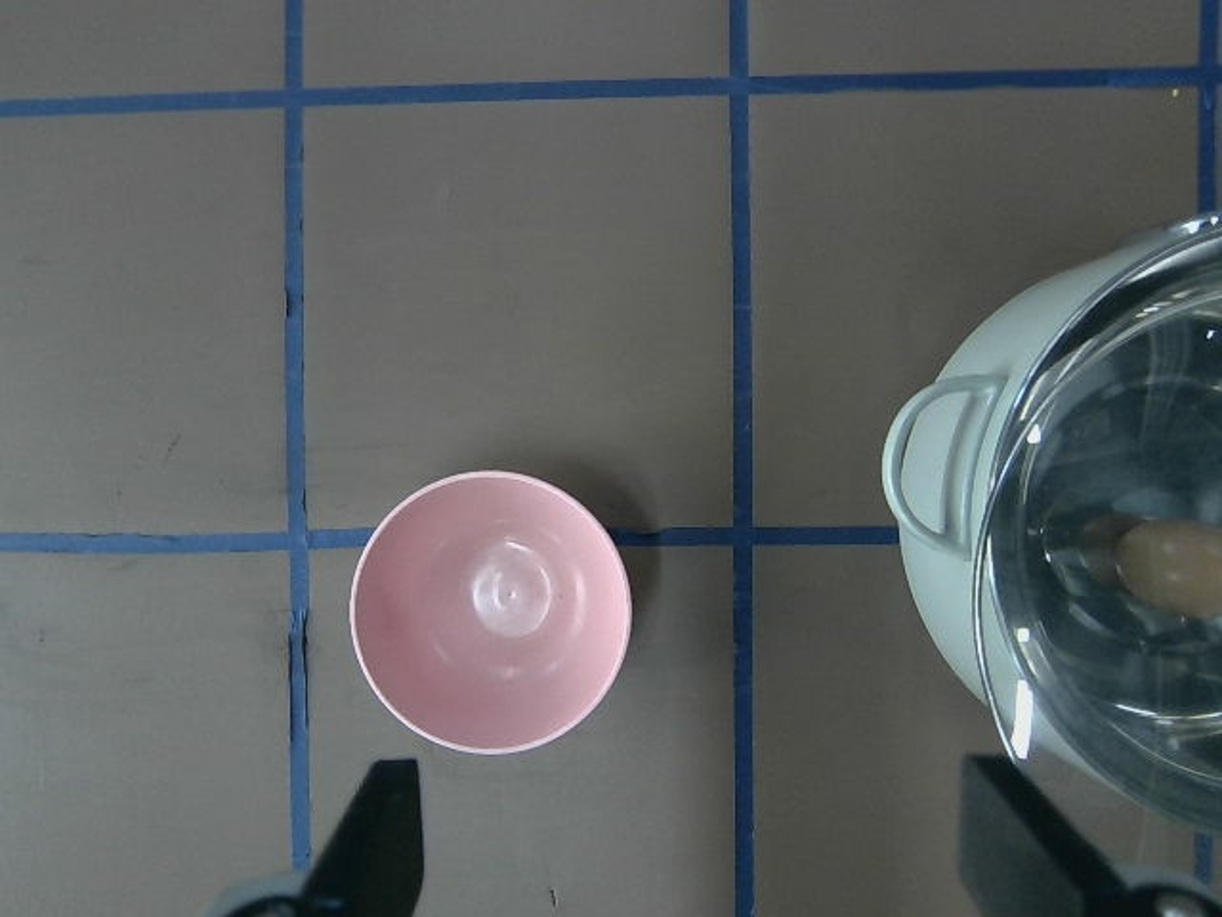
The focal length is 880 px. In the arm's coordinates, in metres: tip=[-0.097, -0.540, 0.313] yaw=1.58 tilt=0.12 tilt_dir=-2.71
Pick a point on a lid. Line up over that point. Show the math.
Lid: at (1100, 545)
Going straight down, the gripper lands at: (669, 570)
Error right in the image ≈ 0.203 m
Error up in the image ≈ 0.017 m
Image right, in the arm's axes = (cos(yaw), sin(yaw)) = (cos(1.58), sin(1.58)) = (-0.009, 1.000)
Image up, in the arm's axes = (-sin(yaw), cos(yaw)) = (-1.000, -0.009)
Move = error right × image right + error up × image up = 0.203 × (-0.009, 1.000) + 0.017 × (-1.000, -0.009) = (-0.019, 0.203) m
Target = tip + move = (-0.097, -0.540) + (-0.019, 0.203) = (-0.116, -0.337) m
Distance to move = √((-0.019)² + 0.203²) = 0.204 m
Lined up already (within 0.02 m)? 0.204 ≥ 0.02, so no
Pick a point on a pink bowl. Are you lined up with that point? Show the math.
Pink bowl: at (489, 583)
Going straight down, the gripper lands at: (669, 570)
Error right in the image ≈ -0.095 m
Error up in the image ≈ -0.005 m
Image right, in the arm's axes = (cos(yaw), sin(yaw)) = (cos(1.58), sin(1.58)) = (-0.009, 1.000)
Image up, in the arm's axes = (-sin(yaw), cos(yaw)) = (-1.000, -0.009)
Move = error right × image right + error up × image up = -0.095 × (-0.009, 1.000) + (-0.005) × (-1.000, -0.009) = (0.006, -0.095) m
Target = tip + move = (-0.097, -0.540) + (0.006, -0.095) = (-0.091, -0.635) m
Distance to move = √(0.006² + (-0.095)²) = 0.095 m
Lined up (within 0.02 m)? 0.095 ≥ 0.02, so no
